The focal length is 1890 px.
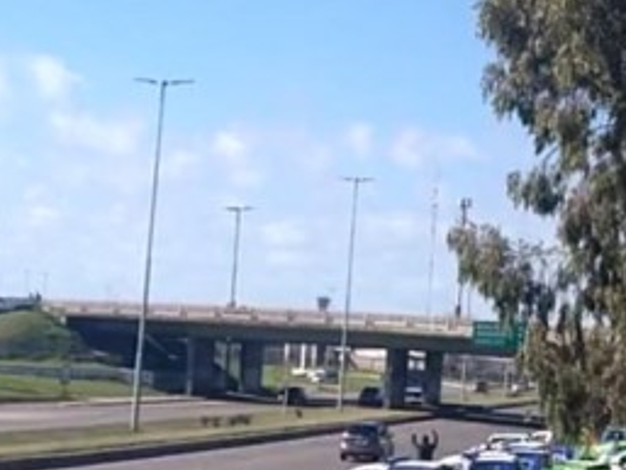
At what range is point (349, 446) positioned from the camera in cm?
5401

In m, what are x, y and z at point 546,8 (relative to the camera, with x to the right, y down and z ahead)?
(3.63, -3.52, 29.11)

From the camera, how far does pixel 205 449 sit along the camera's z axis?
59.9 m

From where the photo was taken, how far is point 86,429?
65.2 metres

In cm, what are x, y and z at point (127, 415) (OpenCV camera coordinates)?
(-767, 751, 7960)

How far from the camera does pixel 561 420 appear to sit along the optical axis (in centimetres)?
3185

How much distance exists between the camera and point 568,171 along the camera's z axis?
100 ft

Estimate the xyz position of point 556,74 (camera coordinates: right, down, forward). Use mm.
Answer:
(3756, -2486, 28931)

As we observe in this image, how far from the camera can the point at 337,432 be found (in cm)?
7642

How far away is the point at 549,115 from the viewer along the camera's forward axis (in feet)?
98.2

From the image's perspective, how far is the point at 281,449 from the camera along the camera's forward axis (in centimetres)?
6205

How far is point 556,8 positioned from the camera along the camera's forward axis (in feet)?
93.4
